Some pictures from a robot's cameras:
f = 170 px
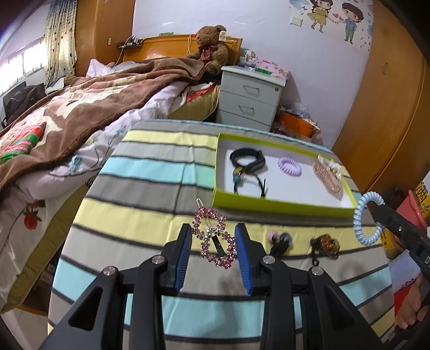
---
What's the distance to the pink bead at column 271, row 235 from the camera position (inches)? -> That's 8.0 in.
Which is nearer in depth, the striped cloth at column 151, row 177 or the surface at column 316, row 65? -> That would be the striped cloth at column 151, row 177.
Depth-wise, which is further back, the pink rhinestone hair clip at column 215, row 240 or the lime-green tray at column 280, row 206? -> Probably the lime-green tray.
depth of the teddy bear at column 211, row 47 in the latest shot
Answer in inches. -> The teddy bear at column 211, row 47 in the latest shot sits about 34.8 in away.
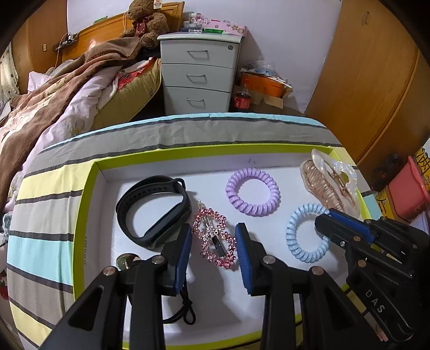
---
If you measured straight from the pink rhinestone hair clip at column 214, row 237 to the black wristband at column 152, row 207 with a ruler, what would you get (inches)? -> ~2.4 in
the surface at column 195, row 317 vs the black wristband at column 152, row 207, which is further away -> The black wristband at column 152, row 207 lies farther out.
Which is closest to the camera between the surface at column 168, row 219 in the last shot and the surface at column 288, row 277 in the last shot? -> The surface at column 288, row 277 in the last shot is the nearer one.
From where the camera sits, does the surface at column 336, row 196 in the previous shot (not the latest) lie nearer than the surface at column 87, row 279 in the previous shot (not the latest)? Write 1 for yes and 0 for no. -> 0
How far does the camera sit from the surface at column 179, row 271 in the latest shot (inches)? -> The camera is 2.9 in from the surface at column 179, row 271 in the latest shot.
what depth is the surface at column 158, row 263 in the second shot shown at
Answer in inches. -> Estimated at 2.9 in.
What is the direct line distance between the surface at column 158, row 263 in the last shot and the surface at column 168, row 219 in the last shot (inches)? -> About 1.8 in, straight-line.
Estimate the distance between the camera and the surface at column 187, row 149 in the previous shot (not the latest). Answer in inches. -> Roughly 12.3 in.
